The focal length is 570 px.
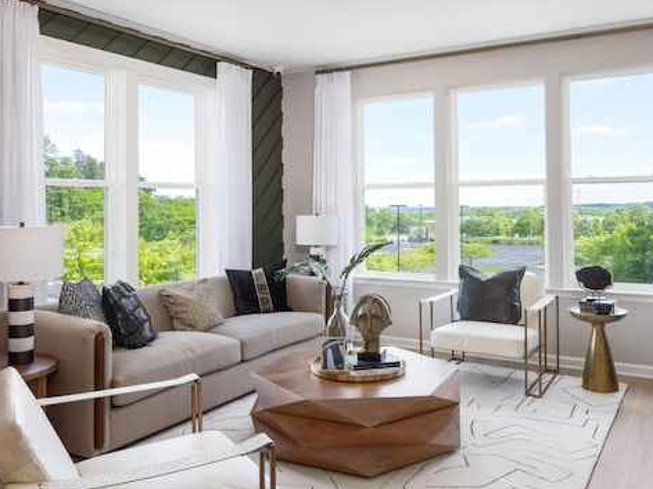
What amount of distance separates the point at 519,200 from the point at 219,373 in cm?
299

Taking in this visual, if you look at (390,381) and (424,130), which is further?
(424,130)

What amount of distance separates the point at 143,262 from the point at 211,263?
0.68 metres

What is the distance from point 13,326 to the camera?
300cm

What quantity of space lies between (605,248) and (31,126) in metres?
4.36

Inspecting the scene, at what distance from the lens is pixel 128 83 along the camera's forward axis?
4.55 meters

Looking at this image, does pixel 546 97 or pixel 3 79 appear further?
pixel 546 97

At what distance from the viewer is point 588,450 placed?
3051mm

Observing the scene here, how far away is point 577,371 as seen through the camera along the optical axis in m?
4.55

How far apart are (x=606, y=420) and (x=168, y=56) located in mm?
4306

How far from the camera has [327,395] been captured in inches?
111

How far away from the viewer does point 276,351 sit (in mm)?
4326

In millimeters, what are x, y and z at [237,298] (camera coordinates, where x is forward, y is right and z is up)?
(4740, -731, -448)

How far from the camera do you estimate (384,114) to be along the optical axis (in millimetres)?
5684

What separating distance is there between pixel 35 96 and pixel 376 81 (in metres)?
3.05

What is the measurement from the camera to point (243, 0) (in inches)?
154

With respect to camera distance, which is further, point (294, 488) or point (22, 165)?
point (22, 165)

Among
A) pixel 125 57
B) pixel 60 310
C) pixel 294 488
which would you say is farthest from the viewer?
pixel 125 57

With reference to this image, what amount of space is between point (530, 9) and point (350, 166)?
2199 mm

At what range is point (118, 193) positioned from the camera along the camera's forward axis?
4576 mm

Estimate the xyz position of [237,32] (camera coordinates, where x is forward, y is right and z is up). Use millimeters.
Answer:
(4645, -715, 1716)

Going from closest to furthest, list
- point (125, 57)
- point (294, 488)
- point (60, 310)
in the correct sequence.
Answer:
point (294, 488)
point (60, 310)
point (125, 57)

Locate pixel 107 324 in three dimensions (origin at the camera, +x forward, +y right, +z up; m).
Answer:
(3.38, -1.28, -0.47)
